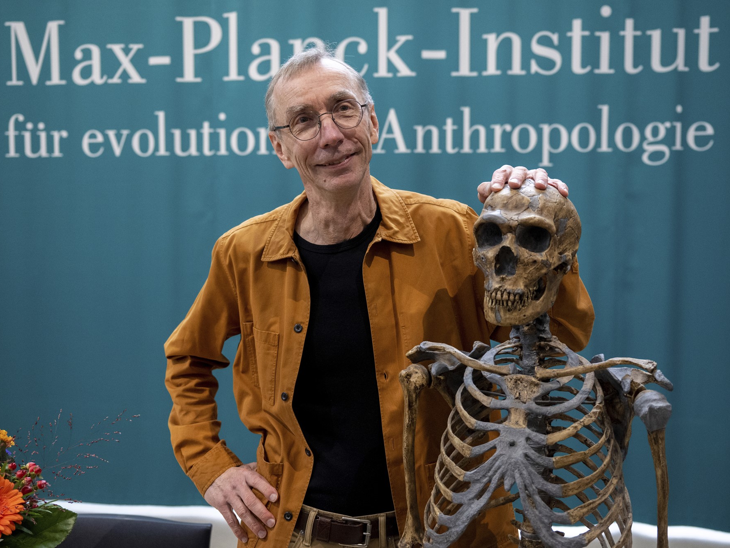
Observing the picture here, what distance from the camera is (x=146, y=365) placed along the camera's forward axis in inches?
109

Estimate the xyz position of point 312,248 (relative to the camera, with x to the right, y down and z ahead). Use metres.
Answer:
(-0.12, -0.06, 1.70)

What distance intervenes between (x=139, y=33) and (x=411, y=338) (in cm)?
175

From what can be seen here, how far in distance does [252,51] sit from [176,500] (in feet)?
5.67

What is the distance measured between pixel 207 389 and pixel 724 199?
72.0 inches

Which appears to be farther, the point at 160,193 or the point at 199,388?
the point at 160,193

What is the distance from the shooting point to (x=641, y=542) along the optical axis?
2.60 metres

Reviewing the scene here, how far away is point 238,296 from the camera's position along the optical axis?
5.85 ft

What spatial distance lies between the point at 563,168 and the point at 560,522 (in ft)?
5.38

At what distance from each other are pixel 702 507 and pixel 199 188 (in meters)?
2.16

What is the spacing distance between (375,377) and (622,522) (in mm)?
615

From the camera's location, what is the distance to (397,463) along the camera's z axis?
5.18 ft

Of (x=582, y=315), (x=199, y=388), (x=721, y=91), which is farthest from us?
(x=721, y=91)

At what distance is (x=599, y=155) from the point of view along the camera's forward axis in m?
2.51

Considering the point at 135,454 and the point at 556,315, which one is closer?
the point at 556,315

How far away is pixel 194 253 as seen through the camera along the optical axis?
8.99ft

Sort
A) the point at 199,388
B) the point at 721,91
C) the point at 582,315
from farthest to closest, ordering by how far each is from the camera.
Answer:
the point at 721,91 > the point at 199,388 > the point at 582,315

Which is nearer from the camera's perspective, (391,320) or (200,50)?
(391,320)

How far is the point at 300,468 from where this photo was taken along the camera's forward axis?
1.66 meters

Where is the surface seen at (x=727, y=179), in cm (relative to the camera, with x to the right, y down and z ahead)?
(123, -32, 247)

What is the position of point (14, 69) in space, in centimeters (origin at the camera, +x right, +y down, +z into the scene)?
(-133, -77, 273)

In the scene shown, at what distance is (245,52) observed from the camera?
2.63m

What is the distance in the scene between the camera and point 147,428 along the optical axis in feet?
9.16
